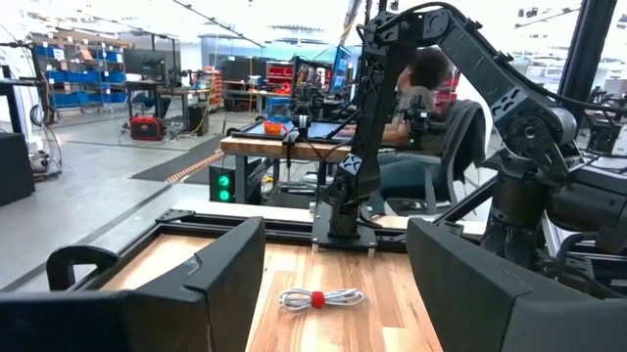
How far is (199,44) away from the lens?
16.934ft

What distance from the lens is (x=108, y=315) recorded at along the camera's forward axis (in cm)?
3.5

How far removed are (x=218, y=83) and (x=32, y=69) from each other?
235.4 cm

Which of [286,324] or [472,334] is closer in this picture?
[472,334]

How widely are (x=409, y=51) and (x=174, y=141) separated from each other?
514.4cm

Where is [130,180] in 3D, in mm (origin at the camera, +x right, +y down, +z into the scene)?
(-1949, 21, 3322)

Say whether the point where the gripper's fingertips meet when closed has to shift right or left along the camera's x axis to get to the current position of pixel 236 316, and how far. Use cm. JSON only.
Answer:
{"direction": "left", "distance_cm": 2.9}

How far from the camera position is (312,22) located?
4.911 m

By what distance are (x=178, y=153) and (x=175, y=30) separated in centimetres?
215.0

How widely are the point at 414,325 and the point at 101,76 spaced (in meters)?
6.381

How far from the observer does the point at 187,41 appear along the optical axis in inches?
202.01

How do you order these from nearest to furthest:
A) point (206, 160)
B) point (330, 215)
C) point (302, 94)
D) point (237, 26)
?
point (330, 215) → point (302, 94) → point (206, 160) → point (237, 26)

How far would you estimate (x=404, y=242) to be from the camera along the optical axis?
0.614 m

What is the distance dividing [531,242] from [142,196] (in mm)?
3172

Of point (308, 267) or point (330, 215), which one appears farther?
point (330, 215)

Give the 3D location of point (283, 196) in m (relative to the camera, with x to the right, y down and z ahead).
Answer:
(-0.251, 0.138, 2.494)

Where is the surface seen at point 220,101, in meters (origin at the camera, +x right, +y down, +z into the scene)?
(-1.595, -1.303, 5.332)

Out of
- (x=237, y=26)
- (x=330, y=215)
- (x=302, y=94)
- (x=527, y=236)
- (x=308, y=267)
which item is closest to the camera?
(x=527, y=236)

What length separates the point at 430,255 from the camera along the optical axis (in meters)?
0.089

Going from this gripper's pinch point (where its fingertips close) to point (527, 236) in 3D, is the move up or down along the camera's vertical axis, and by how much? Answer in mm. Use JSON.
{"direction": "down", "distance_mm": 57}

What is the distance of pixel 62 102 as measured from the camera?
15.938 feet

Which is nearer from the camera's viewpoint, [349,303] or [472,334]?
[472,334]

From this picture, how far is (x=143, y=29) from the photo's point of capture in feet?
16.476

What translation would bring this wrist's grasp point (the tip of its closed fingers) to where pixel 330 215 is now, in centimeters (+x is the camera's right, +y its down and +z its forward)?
(2.0, 5.5, 52.1)

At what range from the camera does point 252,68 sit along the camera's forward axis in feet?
16.836

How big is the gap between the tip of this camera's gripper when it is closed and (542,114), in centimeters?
35.9

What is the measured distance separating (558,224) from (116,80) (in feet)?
21.298
